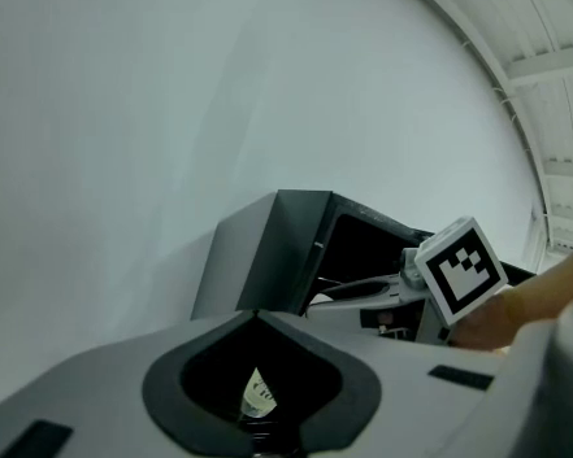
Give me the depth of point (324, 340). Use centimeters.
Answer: 7.8 cm
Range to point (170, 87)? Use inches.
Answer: 17.4 in
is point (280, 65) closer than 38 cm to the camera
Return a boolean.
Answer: false
